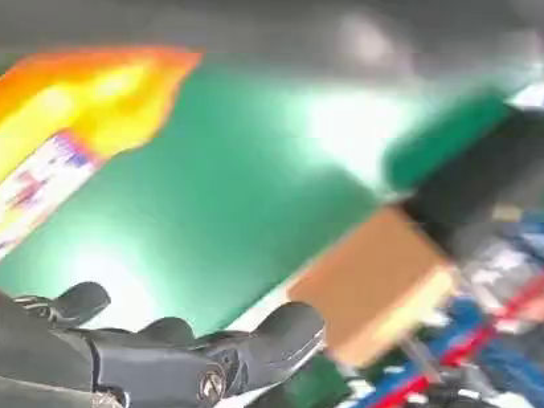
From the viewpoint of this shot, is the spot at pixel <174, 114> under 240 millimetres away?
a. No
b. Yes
a
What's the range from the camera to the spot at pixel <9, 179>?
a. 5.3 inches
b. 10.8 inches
b
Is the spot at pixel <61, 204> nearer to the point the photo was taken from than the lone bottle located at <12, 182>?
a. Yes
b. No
b
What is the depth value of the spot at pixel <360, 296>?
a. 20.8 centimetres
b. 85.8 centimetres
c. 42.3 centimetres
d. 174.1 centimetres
b
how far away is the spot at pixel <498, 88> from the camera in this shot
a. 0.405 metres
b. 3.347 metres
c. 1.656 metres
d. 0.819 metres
d
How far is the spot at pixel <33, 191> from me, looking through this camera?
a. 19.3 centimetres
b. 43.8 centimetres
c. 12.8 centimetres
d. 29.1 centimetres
d
